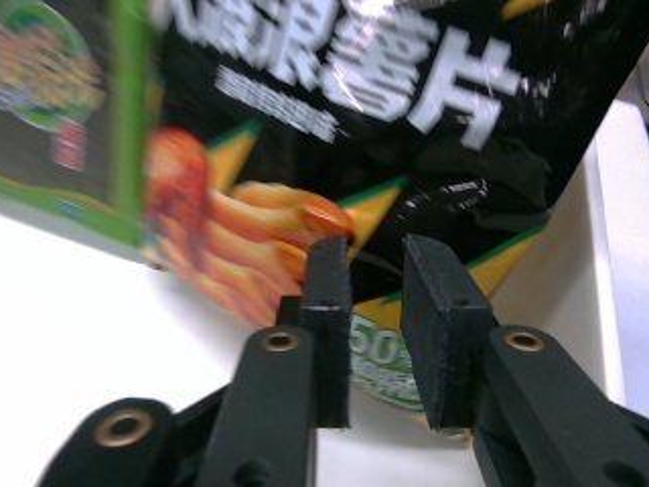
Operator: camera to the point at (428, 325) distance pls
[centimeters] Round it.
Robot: 8 centimeters
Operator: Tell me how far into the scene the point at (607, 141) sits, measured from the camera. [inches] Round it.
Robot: 11 inches
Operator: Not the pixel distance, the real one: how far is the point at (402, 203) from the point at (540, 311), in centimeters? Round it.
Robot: 7 centimeters
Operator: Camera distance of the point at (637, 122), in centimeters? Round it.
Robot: 29 centimeters
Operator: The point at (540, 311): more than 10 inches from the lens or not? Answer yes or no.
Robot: No
